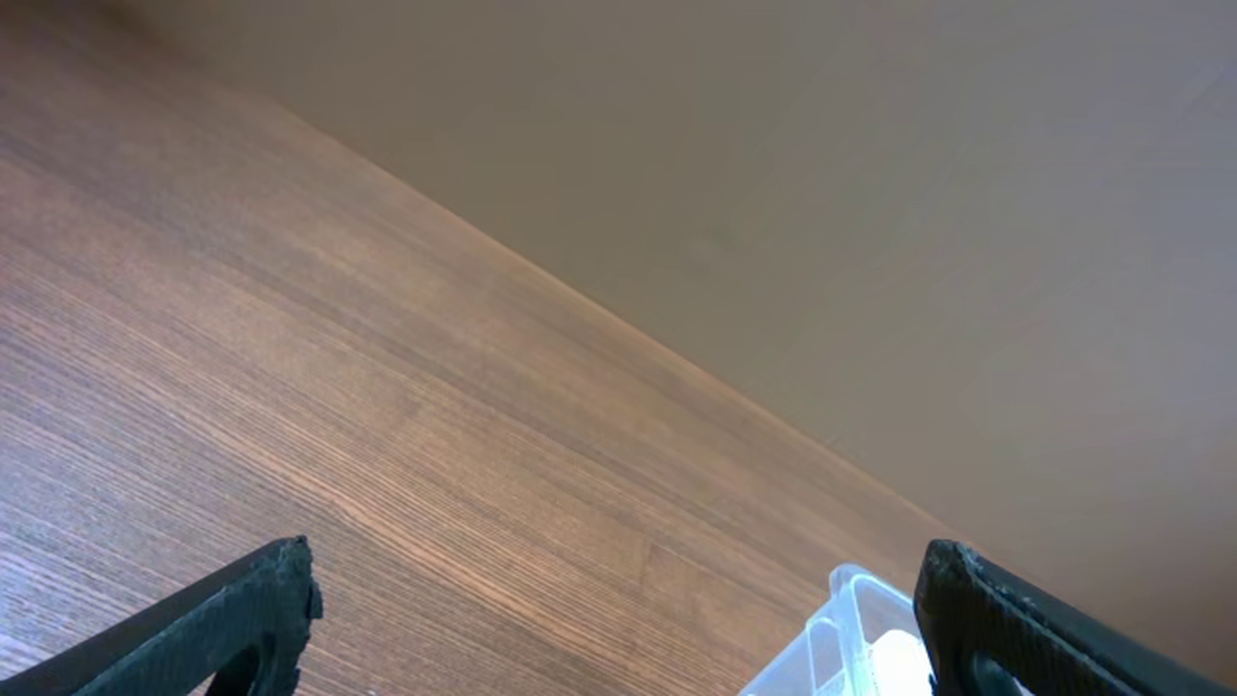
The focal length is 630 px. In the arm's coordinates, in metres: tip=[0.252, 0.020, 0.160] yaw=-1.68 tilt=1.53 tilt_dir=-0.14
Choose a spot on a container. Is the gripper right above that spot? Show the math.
Container: at (857, 656)
Spot straight below the gripper: below the picture
Gap right in the picture ≈ 0.157 m
Gap up in the picture ≈ 0.088 m
Picture right, in the arm's axes = (cos(yaw), sin(yaw)) = (cos(-1.68), sin(-1.68)) = (-0.109, -0.994)
Picture up, in the arm's axes = (-sin(yaw), cos(yaw)) = (0.994, -0.109)
Move = gap right × picture right + gap up × picture up = 0.157 × (-0.109, -0.994) + 0.088 × (0.994, -0.109) = (0.070, -0.166) m
New position = tip + move = (0.252, 0.020) + (0.070, -0.166) = (0.322, -0.146) m
Distance to move = √(0.070² + (-0.166)²) = 0.180 m
Lined up (within 0.02 m)? 0.180 ≥ 0.02, so no
